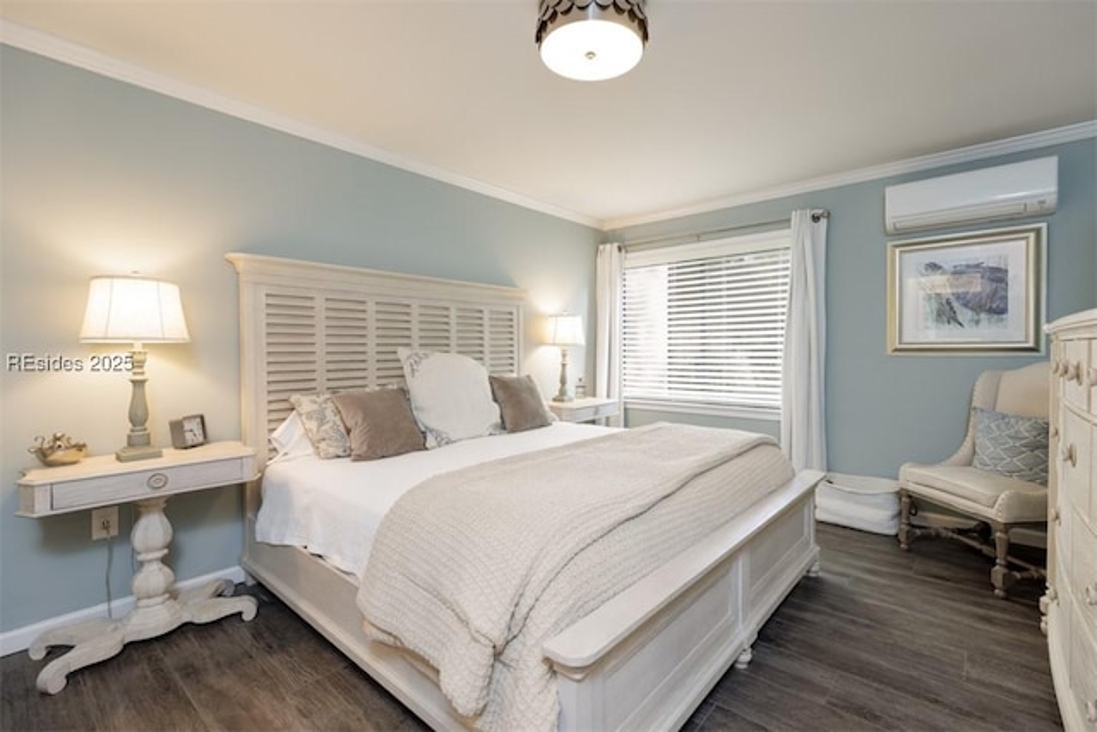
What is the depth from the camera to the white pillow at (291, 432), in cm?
260.4
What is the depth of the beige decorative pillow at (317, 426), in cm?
251.0
